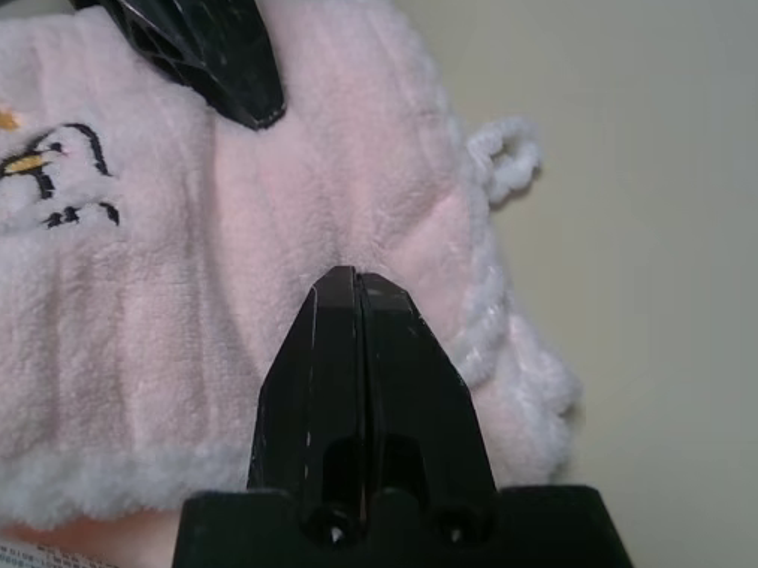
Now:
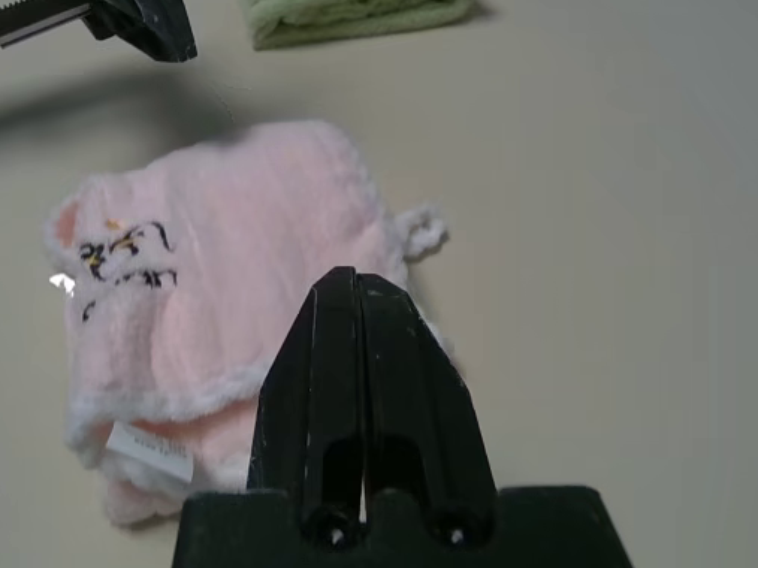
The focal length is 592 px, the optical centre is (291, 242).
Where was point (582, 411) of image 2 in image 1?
[756, 473]
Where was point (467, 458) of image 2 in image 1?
on the gripper
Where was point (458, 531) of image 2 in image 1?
on the gripper
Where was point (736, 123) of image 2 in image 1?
out of view
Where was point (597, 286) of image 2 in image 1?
[755, 258]
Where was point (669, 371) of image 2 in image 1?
out of view
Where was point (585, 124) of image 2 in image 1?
[713, 3]
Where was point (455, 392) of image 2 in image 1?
on the gripper
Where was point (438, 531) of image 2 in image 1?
on the gripper
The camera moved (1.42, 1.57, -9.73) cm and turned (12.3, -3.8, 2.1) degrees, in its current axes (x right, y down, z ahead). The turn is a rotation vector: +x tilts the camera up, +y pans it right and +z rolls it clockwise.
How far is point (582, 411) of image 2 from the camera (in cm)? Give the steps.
In image 1: (756, 473)
Lens distortion: small
With the camera's turn undone = (756, 473) rotated by (-12.3, 3.8, -2.1) degrees = (898, 634)
Disparity in x = 898 - 582 = 316 px
Pixels from centre = 898 - 291 = 607 px
Depth = (focal length * move right - pixels from centre * move ahead) / disparity = (592 * 1.42 - 607 * (-9.73)) / 316 = (840.64 - (-5906.11)) / 316 = 6746.75 / 316 = 21.4 cm
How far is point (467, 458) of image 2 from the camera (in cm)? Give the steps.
In image 1: it moves with the camera, so can't triangulate
Depth by eye ~ 7.5 cm
